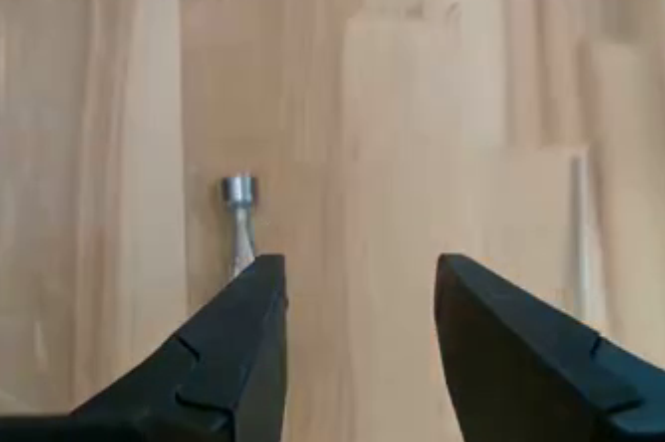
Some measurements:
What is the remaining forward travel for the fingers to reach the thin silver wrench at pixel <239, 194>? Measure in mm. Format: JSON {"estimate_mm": 57}
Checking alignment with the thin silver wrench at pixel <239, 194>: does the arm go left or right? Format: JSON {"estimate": "left"}
